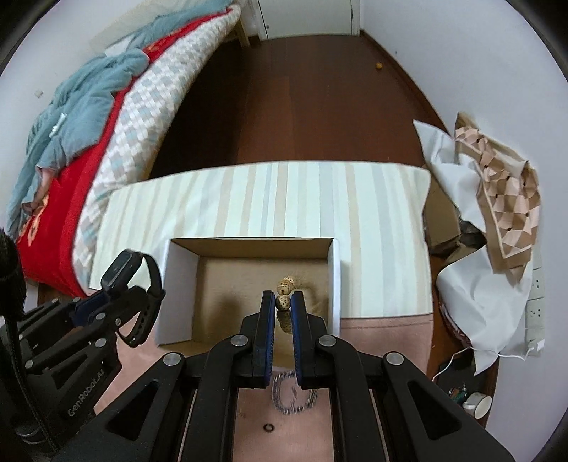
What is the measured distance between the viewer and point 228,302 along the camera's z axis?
259 millimetres

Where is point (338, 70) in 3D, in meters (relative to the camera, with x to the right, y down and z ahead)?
(0.355, -1.083, 1.045)

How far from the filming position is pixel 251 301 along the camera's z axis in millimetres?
255

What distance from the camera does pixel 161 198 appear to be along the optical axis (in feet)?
1.09

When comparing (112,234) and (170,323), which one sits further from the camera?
(112,234)

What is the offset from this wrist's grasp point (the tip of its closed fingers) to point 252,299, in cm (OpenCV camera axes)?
(-3.7, 3.2, 12.7)

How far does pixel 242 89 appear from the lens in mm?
1089

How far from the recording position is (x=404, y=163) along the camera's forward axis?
77.8 centimetres

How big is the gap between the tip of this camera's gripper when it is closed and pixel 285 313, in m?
0.008

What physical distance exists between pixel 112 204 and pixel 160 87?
42.0cm

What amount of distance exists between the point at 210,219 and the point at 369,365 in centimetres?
27.9

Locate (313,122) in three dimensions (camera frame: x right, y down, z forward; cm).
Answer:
(14.5, -55.9, 91.0)

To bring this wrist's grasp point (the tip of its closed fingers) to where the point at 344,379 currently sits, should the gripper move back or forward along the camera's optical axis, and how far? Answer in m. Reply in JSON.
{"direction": "back", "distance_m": 0.073}

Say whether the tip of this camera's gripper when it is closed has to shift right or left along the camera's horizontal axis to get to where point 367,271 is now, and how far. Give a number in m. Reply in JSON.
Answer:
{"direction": "right", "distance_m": 0.101}

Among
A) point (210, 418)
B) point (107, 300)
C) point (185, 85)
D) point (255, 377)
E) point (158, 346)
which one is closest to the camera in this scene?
point (210, 418)

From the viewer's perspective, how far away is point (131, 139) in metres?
0.41

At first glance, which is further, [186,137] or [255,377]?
[186,137]

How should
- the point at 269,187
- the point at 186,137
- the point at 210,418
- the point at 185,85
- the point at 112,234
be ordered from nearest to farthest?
the point at 210,418 < the point at 269,187 < the point at 112,234 < the point at 185,85 < the point at 186,137

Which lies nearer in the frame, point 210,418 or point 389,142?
point 210,418

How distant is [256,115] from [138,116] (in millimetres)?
678

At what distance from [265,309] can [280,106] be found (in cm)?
113.9

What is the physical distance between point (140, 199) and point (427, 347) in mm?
512

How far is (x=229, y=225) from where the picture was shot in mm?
293

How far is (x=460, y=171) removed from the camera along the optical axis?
47.2 centimetres

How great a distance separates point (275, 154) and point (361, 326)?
31.72 inches

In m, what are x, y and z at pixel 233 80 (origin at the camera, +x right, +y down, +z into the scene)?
(-0.328, -1.072, 1.147)

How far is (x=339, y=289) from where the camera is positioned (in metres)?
0.18
